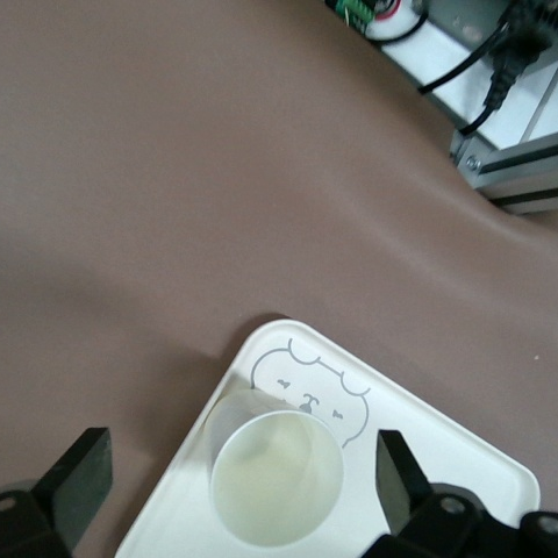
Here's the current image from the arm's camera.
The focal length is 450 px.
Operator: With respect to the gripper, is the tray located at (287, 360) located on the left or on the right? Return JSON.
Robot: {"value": "right"}
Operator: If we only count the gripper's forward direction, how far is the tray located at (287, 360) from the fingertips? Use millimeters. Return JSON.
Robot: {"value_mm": 161}
